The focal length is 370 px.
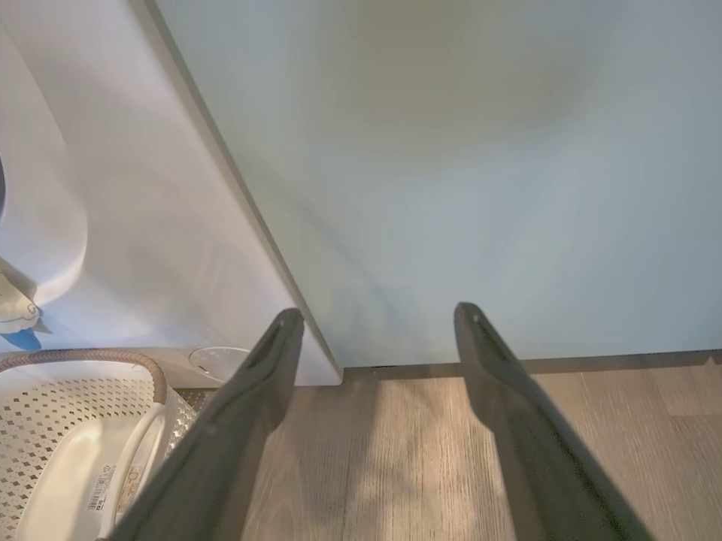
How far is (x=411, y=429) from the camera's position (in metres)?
0.442

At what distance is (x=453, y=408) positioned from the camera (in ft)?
1.475

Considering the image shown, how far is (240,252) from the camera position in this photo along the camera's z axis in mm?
277

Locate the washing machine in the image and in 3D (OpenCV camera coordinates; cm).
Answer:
[148, 225], at (-14.7, -3.1, 26.0)

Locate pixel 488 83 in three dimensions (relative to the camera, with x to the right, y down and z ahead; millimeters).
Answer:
(61, -90, 170)

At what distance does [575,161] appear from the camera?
0.653 ft

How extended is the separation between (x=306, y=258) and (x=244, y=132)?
0.339ft

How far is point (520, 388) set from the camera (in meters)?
0.075

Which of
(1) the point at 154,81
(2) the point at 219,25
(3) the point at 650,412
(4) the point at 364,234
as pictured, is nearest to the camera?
(2) the point at 219,25

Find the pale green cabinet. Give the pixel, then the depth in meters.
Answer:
[502, 150], 0.197 meters

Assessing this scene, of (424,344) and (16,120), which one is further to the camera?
(424,344)

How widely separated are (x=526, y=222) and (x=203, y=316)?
0.292m

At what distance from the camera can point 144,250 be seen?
0.282m

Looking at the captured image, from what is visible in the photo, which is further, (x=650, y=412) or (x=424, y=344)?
(x=650, y=412)

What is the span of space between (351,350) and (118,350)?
0.260 metres

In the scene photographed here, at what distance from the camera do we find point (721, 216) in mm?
221

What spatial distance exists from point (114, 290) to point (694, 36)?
0.423 metres

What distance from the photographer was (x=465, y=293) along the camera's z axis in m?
0.299

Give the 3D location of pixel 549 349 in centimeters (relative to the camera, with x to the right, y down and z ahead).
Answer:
(19.5, 8.2, 36.4)
